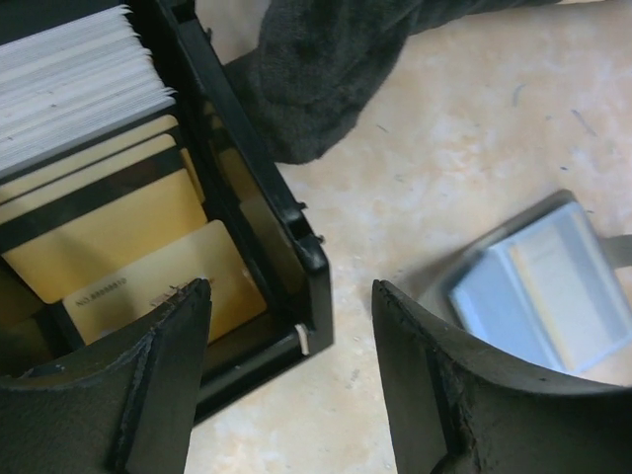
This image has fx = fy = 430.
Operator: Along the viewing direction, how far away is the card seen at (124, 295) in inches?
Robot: 8.2 in
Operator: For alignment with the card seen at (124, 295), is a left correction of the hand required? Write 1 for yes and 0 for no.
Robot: 1
